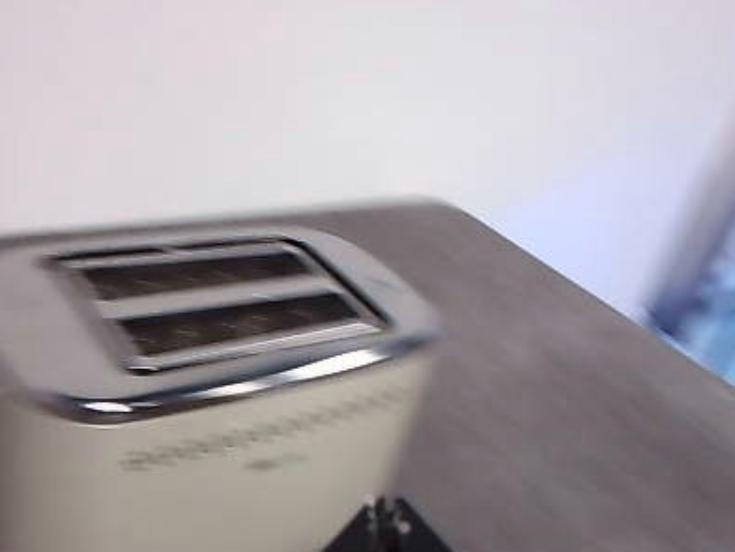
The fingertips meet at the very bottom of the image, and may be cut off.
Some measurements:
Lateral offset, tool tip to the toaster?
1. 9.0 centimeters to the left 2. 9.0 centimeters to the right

1

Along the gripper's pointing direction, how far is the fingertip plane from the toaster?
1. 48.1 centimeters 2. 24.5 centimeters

2

